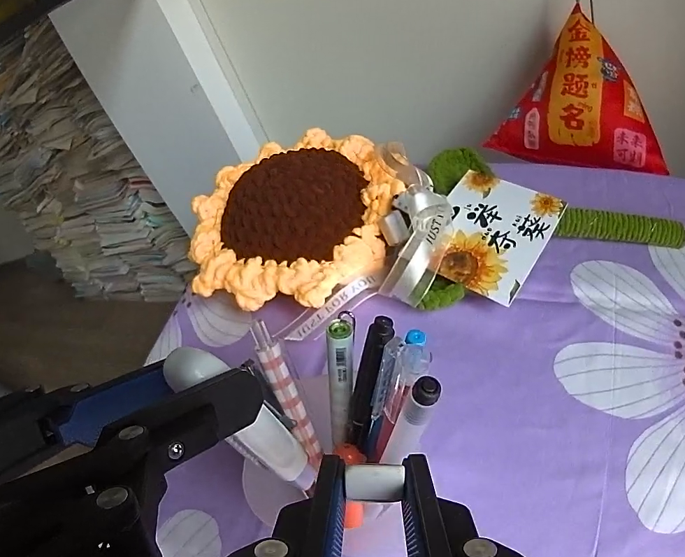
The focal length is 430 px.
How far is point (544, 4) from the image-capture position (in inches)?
16.33

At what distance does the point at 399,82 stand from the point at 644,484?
0.57m

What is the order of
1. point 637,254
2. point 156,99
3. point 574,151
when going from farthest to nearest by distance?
point 156,99
point 574,151
point 637,254

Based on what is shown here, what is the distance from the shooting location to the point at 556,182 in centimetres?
35.7

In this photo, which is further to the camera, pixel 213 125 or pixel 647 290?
pixel 213 125

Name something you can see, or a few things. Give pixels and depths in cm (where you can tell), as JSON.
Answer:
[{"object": "grey-and-white correction tape", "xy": [271, 439], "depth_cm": 14.8}, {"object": "small white cylinder", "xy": [374, 482], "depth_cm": 10.5}, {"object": "translucent white pen cup", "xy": [264, 498]}]

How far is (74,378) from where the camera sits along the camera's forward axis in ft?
4.14

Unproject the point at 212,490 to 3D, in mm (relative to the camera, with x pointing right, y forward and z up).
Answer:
(-92, 260, -141)

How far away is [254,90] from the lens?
2.137 ft

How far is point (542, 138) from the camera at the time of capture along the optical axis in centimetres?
42.4

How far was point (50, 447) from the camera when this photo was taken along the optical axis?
11.2 cm

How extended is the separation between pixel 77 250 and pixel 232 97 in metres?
0.97

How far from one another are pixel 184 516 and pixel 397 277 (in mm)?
222

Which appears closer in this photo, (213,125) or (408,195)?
(408,195)

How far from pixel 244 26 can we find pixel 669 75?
1.942 ft

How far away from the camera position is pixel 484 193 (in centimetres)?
32.7

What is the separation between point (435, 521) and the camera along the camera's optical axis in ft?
0.26

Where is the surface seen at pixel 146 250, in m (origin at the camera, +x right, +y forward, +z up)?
(-0.558, 1.145, 0.098)
